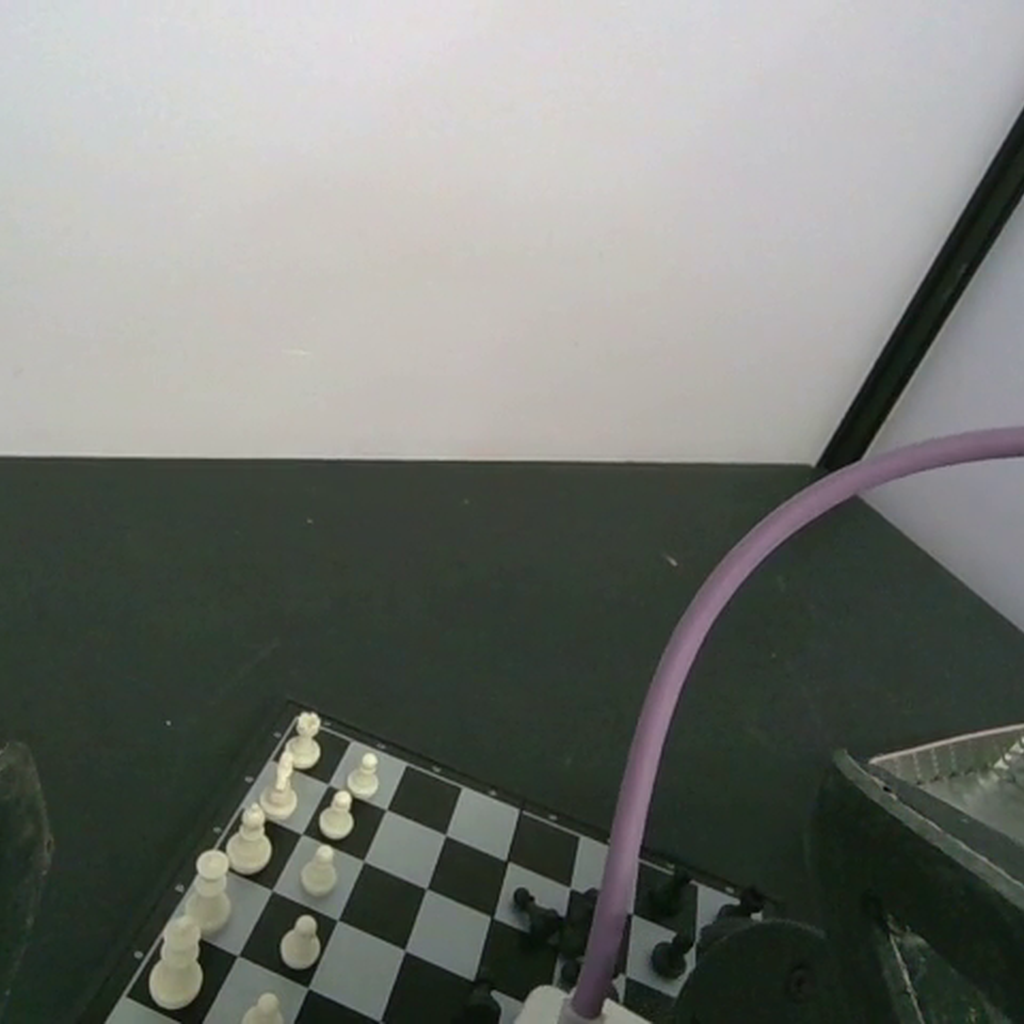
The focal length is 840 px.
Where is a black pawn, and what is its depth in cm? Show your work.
Position in the image: (662, 901)
Edge pixels: (644, 916), (690, 881)
Span in pixels = √((690 − 644)² + (916 − 881)²) = 58 px
True span ≈ 2.8 cm
Depth = focal length × true span ÷ span in pixels = 840 × 2.8 ÷ 58 = 40.6 cm
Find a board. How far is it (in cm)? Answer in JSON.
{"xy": [438, 852], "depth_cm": 40.0}
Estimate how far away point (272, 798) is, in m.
0.39
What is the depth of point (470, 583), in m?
0.60
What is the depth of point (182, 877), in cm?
36.1
